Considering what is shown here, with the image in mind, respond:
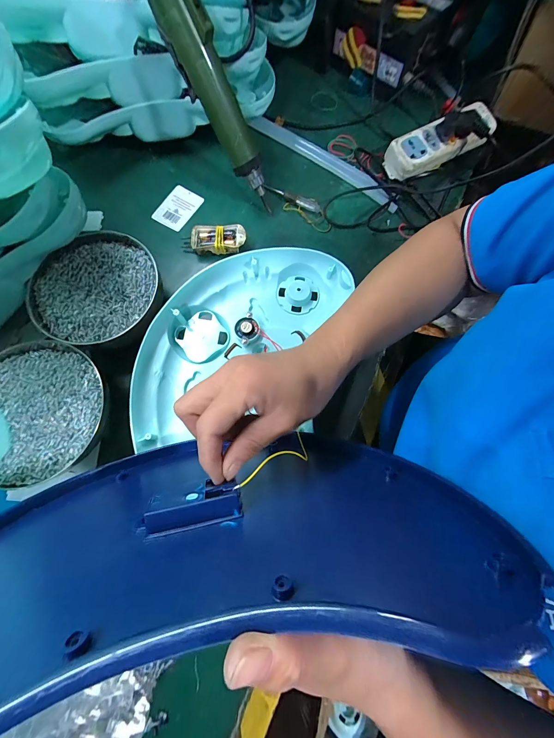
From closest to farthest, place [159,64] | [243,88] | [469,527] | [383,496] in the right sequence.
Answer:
[469,527]
[383,496]
[159,64]
[243,88]

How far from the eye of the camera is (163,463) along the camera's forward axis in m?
0.29

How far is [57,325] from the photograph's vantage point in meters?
0.34

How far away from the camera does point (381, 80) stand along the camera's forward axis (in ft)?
1.39

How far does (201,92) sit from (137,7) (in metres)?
0.09

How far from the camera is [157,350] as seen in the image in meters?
0.35

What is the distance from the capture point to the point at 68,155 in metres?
0.41

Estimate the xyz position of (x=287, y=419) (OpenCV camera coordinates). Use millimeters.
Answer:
(7, 35, 211)

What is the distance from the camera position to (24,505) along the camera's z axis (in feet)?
0.75

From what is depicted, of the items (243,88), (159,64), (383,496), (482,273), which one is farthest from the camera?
(243,88)

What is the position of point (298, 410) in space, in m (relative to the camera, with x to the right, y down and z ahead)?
(0.015, 0.029, 0.210)

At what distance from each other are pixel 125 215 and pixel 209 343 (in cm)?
24.8

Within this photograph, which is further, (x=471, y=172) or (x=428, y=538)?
(x=471, y=172)

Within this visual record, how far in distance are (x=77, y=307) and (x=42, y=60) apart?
0.32m

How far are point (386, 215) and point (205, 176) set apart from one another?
275 millimetres

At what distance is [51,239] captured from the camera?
322 mm

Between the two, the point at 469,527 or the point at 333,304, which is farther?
the point at 333,304

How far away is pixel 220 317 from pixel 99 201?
10.18 inches

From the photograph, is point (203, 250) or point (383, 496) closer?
point (383, 496)

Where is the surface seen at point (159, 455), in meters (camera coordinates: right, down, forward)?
(-0.115, 0.086, 0.295)

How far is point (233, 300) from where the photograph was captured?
37.7 cm

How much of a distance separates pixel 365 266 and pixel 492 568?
0.39 m

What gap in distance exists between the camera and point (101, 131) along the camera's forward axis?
0.41m
